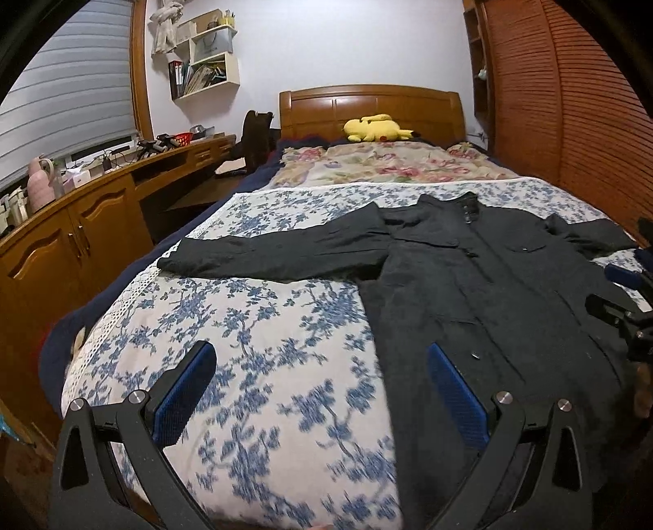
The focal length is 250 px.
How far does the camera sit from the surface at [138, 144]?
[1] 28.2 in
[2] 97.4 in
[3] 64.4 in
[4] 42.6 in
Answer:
4
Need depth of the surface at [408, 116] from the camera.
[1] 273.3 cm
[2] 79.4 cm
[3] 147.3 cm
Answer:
3
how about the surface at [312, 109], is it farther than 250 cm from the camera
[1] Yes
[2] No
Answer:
2
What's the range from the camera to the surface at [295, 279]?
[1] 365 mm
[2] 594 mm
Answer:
1
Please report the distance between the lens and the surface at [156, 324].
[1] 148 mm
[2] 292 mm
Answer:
2
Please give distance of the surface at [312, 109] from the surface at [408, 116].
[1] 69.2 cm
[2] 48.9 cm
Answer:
1
